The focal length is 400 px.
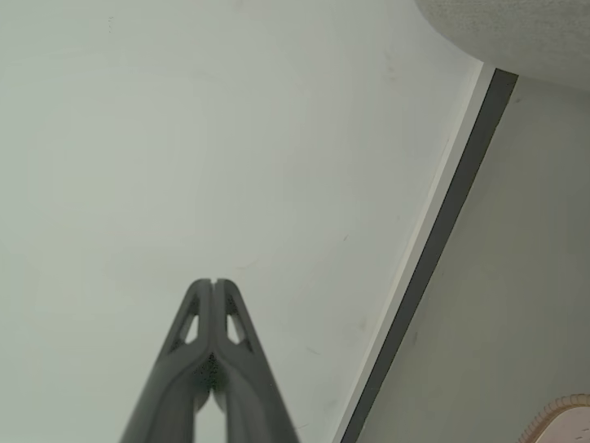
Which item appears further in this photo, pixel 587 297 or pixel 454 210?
pixel 454 210

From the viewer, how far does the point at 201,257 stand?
0.71m

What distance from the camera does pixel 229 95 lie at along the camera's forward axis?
1.980 ft

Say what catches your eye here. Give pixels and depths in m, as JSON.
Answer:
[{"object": "basket", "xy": [561, 430], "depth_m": 0.411}]

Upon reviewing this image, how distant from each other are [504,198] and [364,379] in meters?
0.48

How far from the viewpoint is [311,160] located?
67.7 centimetres

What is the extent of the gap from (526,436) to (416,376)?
424mm

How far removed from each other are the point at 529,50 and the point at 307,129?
0.38 meters

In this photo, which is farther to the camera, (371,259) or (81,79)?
(371,259)

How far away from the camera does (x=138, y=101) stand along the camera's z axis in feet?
1.89

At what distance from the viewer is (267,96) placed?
0.62 m

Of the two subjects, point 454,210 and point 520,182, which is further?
point 454,210

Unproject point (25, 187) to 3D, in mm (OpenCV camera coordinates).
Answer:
(-431, -60, 583)

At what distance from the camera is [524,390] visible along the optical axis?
0.61 metres

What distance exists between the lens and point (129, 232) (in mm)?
657

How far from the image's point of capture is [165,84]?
1.885ft

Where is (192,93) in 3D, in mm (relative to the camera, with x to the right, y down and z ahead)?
(-151, -189, 590)

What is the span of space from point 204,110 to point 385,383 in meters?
0.72
